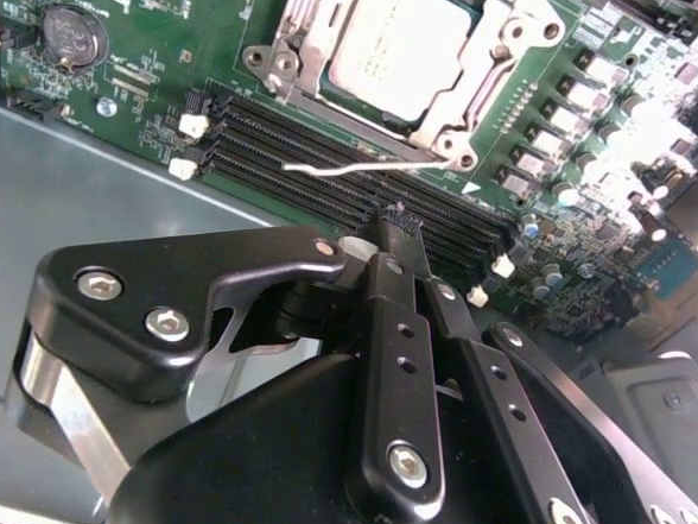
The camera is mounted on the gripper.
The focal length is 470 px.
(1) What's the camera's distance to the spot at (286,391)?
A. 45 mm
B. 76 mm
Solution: B
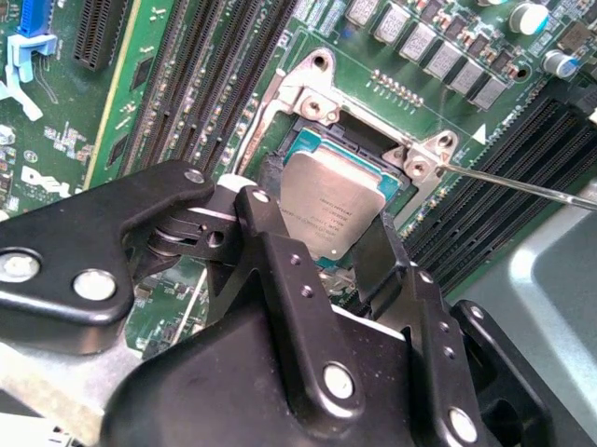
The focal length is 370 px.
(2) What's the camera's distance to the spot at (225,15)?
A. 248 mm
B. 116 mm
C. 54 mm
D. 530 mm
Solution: B
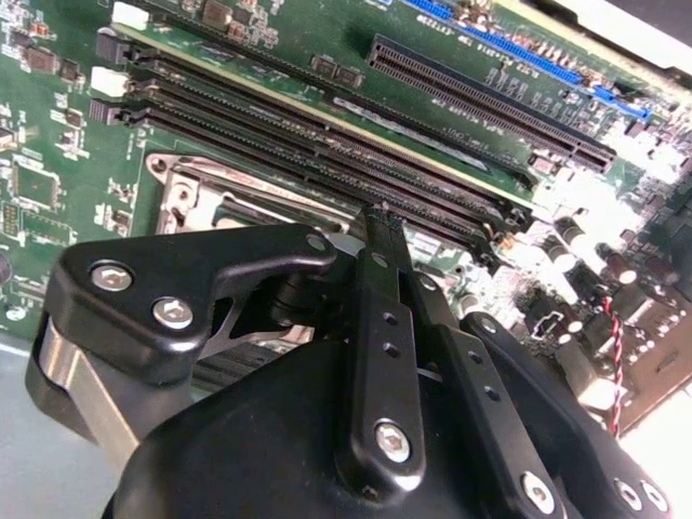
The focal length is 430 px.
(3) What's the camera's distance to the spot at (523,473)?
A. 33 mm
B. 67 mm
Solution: B
